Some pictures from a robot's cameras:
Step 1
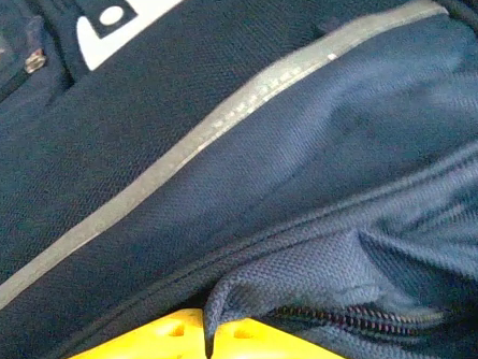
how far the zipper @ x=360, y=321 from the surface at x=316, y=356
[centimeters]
Around 2.7 centimetres, point to point.
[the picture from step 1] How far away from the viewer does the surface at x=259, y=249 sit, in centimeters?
The depth is 9.3 centimetres.
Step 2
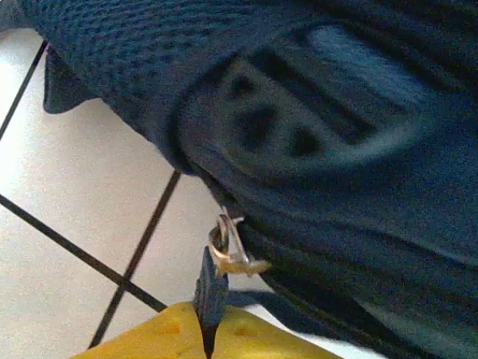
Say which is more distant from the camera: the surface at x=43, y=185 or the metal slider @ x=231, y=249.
The surface at x=43, y=185, it's more distant.
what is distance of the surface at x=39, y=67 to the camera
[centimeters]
It's roughly 19.9 centimetres from the lens.
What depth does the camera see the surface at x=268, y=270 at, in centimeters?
The surface at x=268, y=270 sits about 7.5 centimetres away.
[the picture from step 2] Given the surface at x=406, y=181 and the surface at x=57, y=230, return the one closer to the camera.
the surface at x=406, y=181
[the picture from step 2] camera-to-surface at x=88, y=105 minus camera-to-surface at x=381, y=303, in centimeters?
by 12.4 centimetres
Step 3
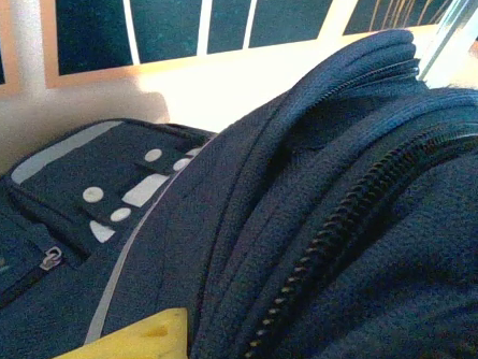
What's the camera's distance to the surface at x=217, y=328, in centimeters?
Around 6.5 centimetres.
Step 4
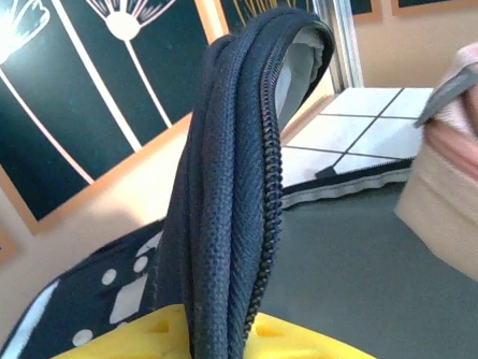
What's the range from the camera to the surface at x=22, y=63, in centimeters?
The surface at x=22, y=63 sits about 38.9 centimetres away.
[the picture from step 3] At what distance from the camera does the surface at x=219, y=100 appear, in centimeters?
Maybe 48.2 centimetres.
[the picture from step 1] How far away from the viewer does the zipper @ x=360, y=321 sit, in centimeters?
It's 9.4 centimetres away.
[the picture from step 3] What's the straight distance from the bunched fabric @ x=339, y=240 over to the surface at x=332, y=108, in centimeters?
Around 3.6 centimetres.
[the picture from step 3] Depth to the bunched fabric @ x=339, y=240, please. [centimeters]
It's about 7.1 centimetres away.
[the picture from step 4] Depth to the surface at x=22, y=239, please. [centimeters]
The camera is 41.0 centimetres from the surface at x=22, y=239.
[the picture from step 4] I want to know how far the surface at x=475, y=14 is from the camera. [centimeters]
62.6 centimetres or so.
